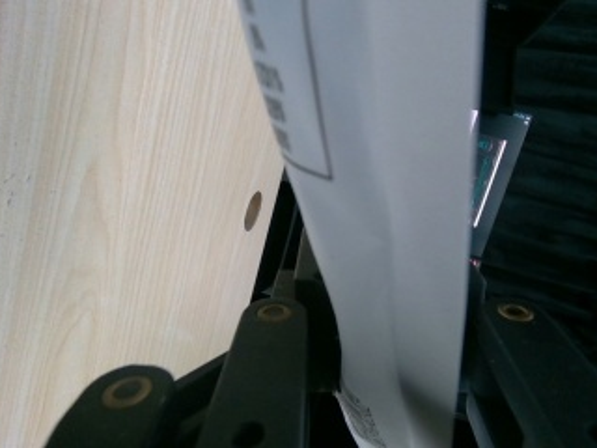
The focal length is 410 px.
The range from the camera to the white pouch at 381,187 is 5.9cm.
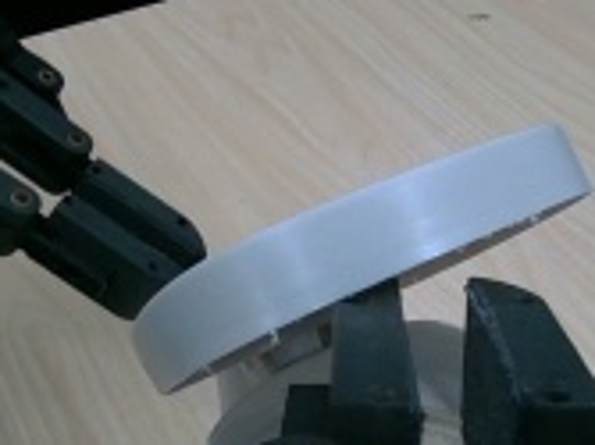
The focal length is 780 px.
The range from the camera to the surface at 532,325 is 9.0cm.
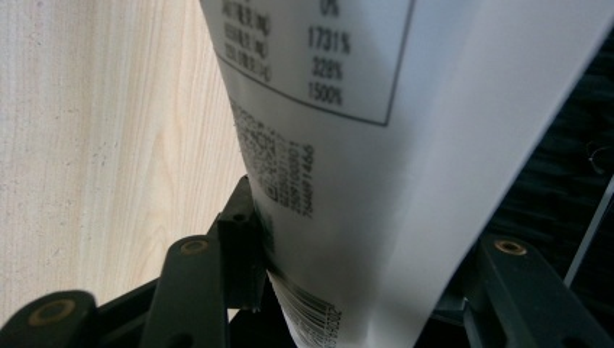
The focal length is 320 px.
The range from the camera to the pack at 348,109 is 4.9cm.
